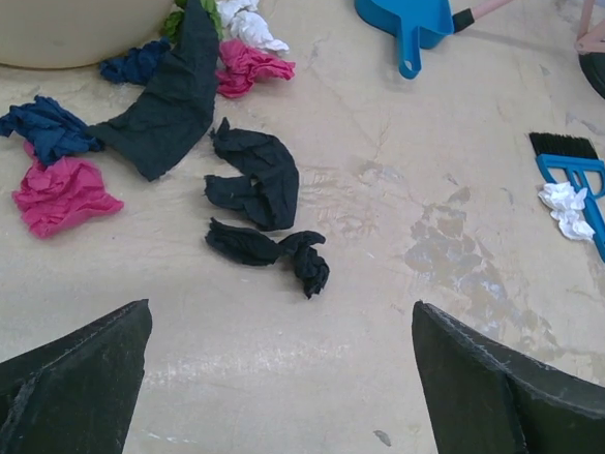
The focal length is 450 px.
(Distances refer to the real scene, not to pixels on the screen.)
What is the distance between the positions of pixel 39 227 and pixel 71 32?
0.12 meters

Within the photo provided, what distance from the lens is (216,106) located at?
343 millimetres

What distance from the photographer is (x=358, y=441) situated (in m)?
0.28

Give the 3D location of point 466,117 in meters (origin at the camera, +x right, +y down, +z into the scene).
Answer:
(0.170, -0.113, 0.459)

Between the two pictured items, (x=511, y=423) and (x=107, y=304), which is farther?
(x=107, y=304)

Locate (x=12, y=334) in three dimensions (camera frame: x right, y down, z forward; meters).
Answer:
(-0.154, 0.057, 0.234)

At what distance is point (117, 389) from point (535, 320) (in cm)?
37.0

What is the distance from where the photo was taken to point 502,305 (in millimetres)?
376

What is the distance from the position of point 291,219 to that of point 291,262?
0.03 metres

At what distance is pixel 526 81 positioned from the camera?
1.751 feet

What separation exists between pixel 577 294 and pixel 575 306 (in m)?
0.01

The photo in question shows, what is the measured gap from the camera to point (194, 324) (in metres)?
0.27

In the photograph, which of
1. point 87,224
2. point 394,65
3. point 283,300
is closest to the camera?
point 87,224

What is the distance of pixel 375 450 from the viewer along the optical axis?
284 millimetres

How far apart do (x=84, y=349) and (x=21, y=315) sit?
17.4cm

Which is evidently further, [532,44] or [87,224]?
[532,44]

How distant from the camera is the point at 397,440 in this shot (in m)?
0.29

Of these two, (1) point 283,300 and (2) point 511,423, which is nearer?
(2) point 511,423

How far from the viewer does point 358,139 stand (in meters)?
0.39

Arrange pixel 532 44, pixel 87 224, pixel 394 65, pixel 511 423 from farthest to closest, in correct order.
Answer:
1. pixel 532 44
2. pixel 394 65
3. pixel 87 224
4. pixel 511 423

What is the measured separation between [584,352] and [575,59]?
421mm

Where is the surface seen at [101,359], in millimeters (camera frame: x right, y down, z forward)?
(-50, 33, 108)

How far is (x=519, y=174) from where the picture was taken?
17.98 inches
